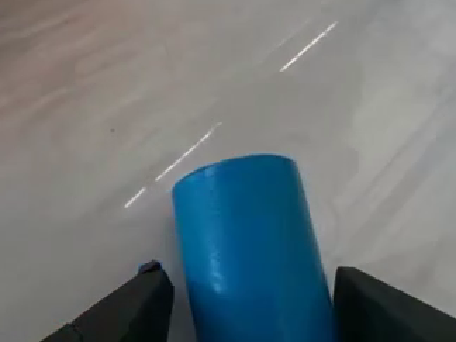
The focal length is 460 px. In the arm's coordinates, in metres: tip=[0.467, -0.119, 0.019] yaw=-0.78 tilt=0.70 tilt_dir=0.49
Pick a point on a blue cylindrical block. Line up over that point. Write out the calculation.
Blue cylindrical block: pixel (259, 299)
Going straight down, the gripper lands at: (254, 285)
Gap right in the picture ≈ -0.005 m
Gap up in the picture ≈ -0.005 m
Picture right, in the arm's axes = (cos(yaw), sin(yaw)) = (cos(-0.78), sin(-0.78)) = (0.711, -0.703)
Picture up, in the arm's axes = (-sin(yaw), cos(yaw)) = (0.703, 0.711)
Move = gap right · picture right + gap up · picture up = -0.005 · (0.711, -0.703) + (-0.005) · (0.703, 0.711) = (-0.007, 0.000) m
New position = tip + move = (0.467, -0.119) + (-0.007, 0.000) = (0.460, -0.119) m
Distance to move = √((-0.007)² + 0.000²) = 0.007 m
Lined up before moving (within 0.02 m)? 0.007 < 0.02, so yes
